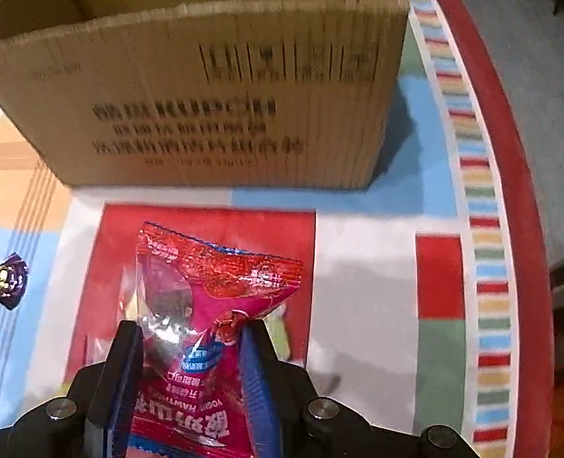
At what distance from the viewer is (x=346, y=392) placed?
236mm

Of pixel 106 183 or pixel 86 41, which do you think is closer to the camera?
pixel 86 41

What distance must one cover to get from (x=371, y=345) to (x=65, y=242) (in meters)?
0.232

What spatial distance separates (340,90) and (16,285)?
17.4 cm

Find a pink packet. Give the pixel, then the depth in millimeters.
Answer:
[205, 342], 112 millimeters

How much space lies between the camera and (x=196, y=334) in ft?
0.373

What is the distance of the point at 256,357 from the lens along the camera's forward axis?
0.333ft

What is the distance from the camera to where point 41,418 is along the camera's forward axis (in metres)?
0.066

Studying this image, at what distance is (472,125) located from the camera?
0.317 m

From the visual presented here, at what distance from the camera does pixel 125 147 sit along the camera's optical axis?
0.794 ft

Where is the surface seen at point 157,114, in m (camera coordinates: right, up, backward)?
(-0.068, 0.064, -0.213)

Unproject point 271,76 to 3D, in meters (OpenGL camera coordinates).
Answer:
(-0.003, 0.073, -0.187)

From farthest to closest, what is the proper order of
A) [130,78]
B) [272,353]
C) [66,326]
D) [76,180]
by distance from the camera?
[76,180] → [66,326] → [130,78] → [272,353]

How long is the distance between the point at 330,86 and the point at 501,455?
25.2 centimetres

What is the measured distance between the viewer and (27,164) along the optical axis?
0.310 metres

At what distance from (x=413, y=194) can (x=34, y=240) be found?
294mm

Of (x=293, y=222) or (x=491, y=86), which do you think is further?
(x=491, y=86)

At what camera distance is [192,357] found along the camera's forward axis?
0.111 metres
